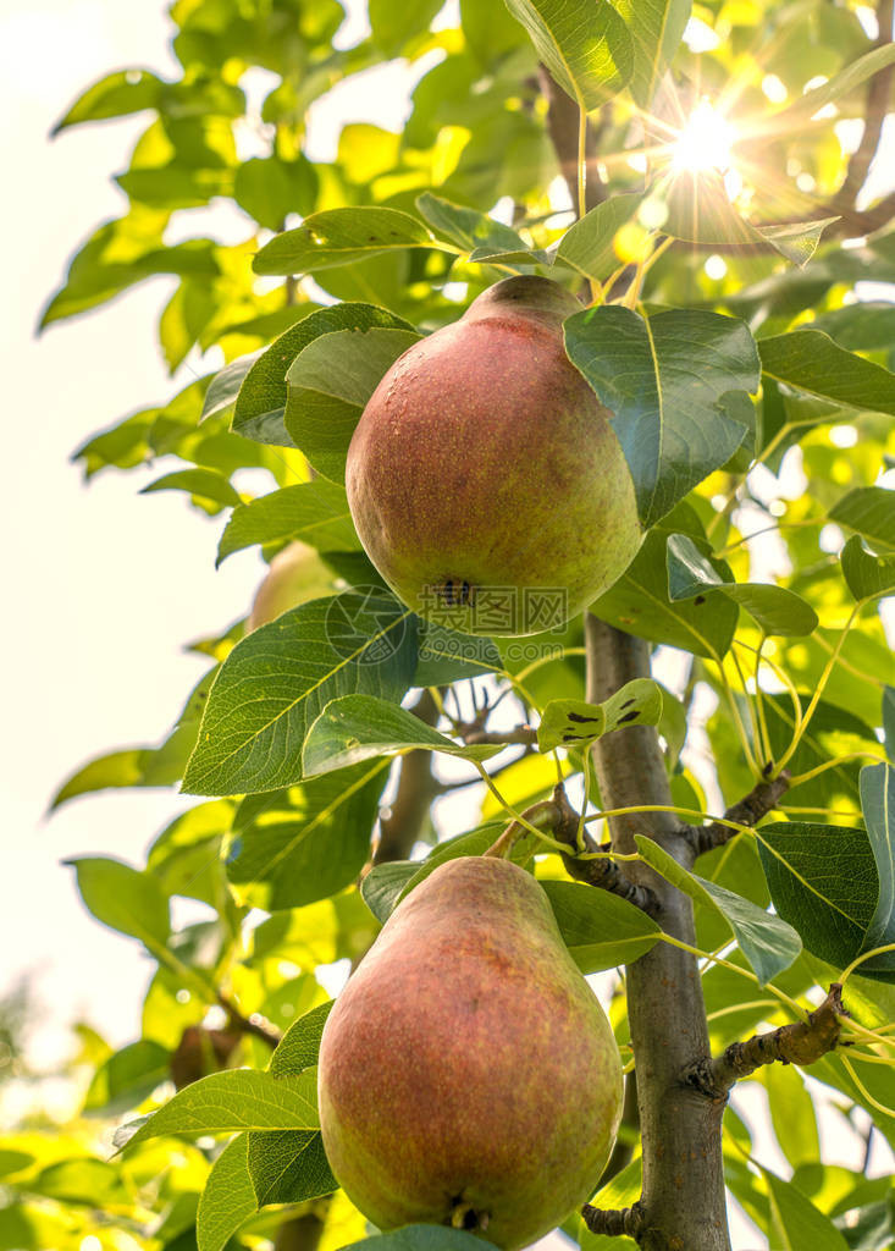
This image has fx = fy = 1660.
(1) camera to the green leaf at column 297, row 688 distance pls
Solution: 45.7 centimetres
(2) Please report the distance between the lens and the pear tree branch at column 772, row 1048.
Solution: 40.0 centimetres
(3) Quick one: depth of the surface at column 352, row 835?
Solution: 55.0 centimetres
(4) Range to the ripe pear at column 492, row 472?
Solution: 38.4 centimetres
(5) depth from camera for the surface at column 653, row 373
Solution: 39.1 centimetres
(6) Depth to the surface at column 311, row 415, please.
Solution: 43.8 centimetres
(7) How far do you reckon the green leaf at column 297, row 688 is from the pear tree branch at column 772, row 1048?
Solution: 15.8 centimetres
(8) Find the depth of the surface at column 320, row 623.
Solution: 47.5 centimetres
